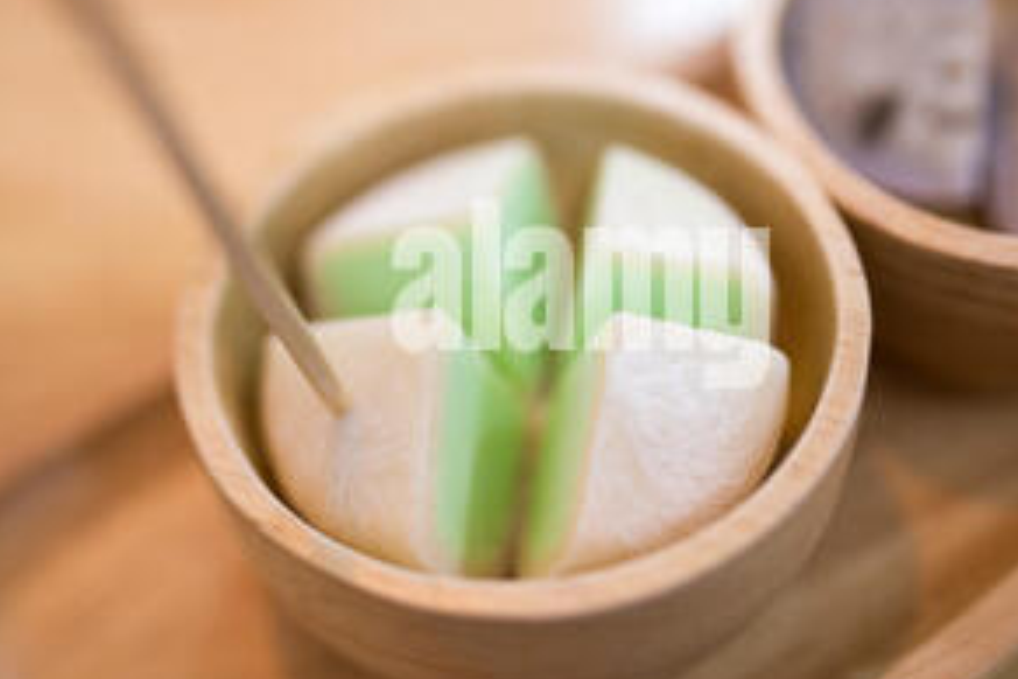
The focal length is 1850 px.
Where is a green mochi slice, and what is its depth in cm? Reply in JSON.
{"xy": [453, 271], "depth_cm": 31.3}
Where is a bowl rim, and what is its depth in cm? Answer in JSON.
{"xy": [603, 579], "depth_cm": 26.7}
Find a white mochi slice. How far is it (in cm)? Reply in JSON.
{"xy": [648, 442], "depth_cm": 28.3}
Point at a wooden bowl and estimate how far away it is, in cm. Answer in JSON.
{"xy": [596, 603], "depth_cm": 26.4}
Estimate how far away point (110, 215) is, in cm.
38.8
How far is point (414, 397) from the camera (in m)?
0.289
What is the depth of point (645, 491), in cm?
28.1
